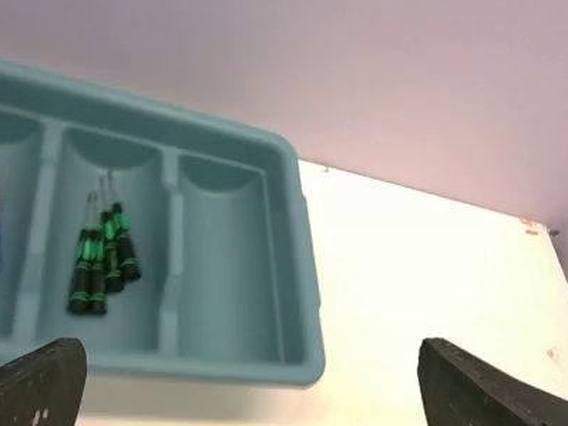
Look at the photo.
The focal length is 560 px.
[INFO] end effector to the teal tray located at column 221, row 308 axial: 26 cm
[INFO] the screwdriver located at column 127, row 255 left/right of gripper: left
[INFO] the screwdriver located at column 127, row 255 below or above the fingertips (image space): above
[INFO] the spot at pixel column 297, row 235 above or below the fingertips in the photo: above
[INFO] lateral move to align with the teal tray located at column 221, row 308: left: 5 cm
